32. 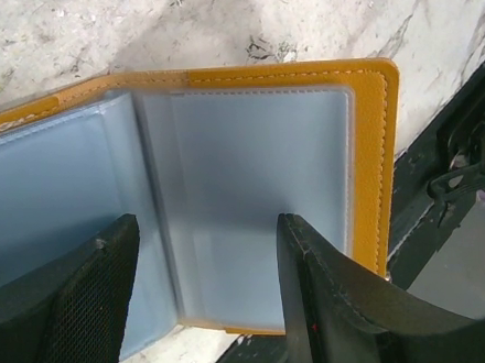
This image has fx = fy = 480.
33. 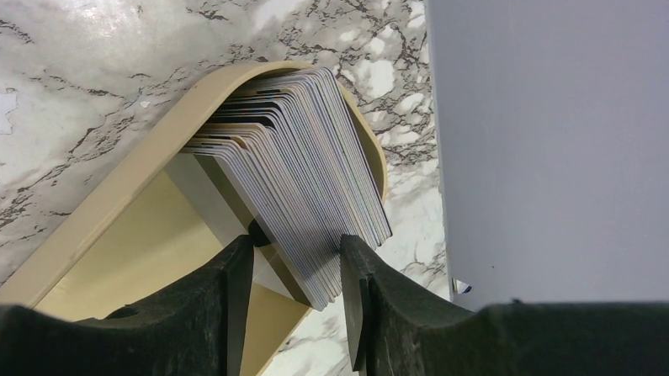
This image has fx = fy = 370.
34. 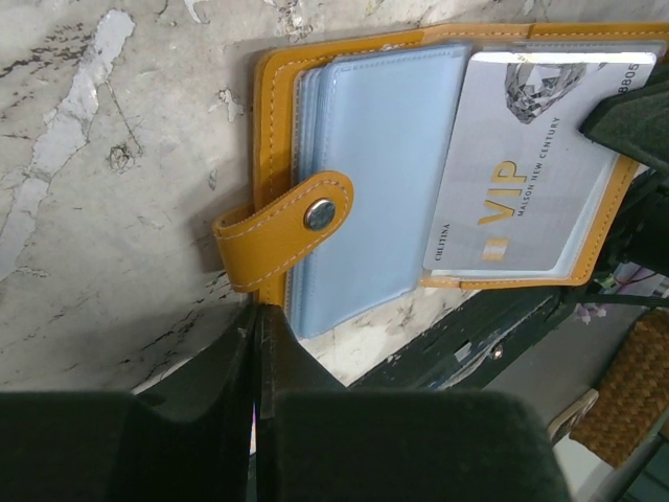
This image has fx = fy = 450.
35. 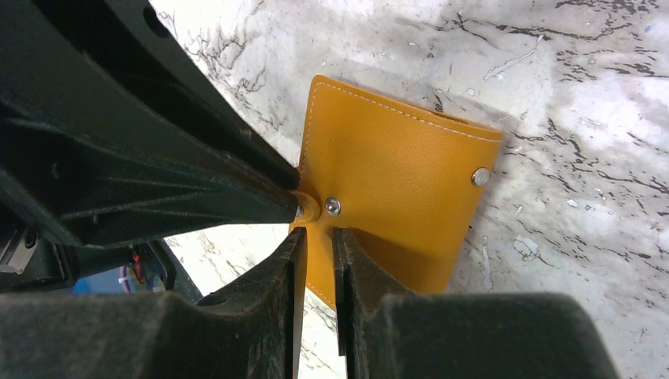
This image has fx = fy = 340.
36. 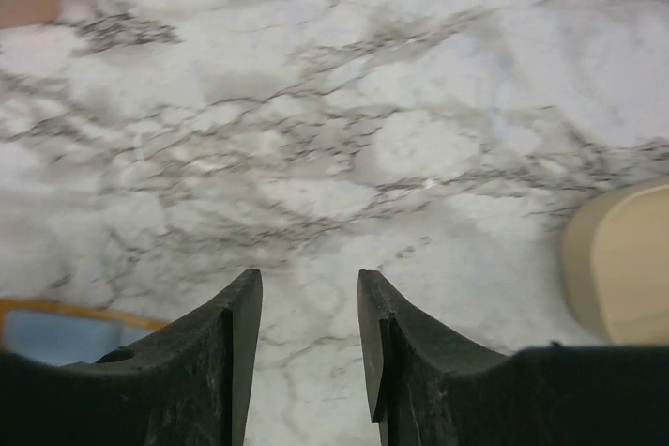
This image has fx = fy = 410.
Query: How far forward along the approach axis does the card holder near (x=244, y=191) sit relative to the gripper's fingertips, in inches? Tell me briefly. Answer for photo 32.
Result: It's 0.3 in.
